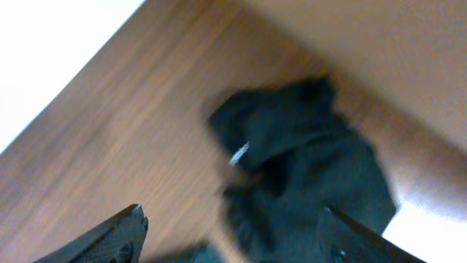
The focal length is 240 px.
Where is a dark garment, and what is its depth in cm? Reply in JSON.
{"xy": [311, 157], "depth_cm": 27.5}
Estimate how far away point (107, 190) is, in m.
0.356
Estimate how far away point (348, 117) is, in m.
0.366
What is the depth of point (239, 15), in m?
0.406
